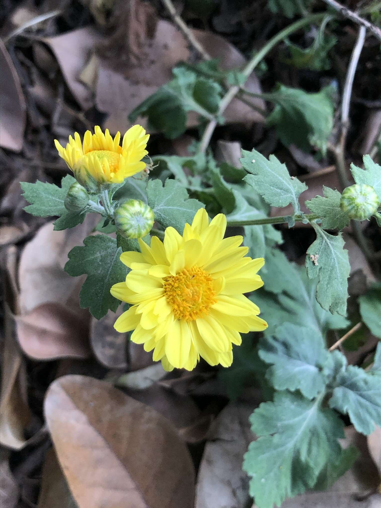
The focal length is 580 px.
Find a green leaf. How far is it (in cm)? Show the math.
Pixel: (292, 298)
Edges: (260, 271), (341, 329)
Apparent size = sqrt((341 - 260)^2 + (329 - 271)^2) = 100 px
True size: about 3.5 cm
Distance from the camera = focal length * true size / apparent size = 580 * 3.5 / 100 = 20.3 cm
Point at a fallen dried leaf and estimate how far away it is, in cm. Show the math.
Pixel: (75, 59)
Edges: (70, 32), (82, 108)
Apparent size = sqrt((82 - 70)^2 + (108 - 32)^2) = 77 px
True size: about 3.2 cm
Distance from the camera = focal length * true size / apparent size = 580 * 3.2 / 77 = 24.1 cm
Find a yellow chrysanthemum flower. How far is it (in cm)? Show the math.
Pixel: (190, 293)
Edges: (156, 359), (225, 217)
Apparent size = sqrt((225 - 156)^2 + (359 - 217)^2) = 158 px
True size: about 4.2 cm
Distance from the camera = focal length * true size / apparent size = 580 * 4.2 / 158 = 15.4 cm
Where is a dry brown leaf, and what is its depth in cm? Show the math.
Pixel: (159, 73)
Edges: (97, 88), (254, 75)
Apparent size = sqrt((254 - 97)^2 + (88 - 75)^2) = 158 px
True size: about 6.5 cm
Distance from the camera = focal length * true size / apparent size = 580 * 6.5 / 158 = 23.9 cm
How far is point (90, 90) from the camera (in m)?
0.24
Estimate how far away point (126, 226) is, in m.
0.14
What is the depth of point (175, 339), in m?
0.15
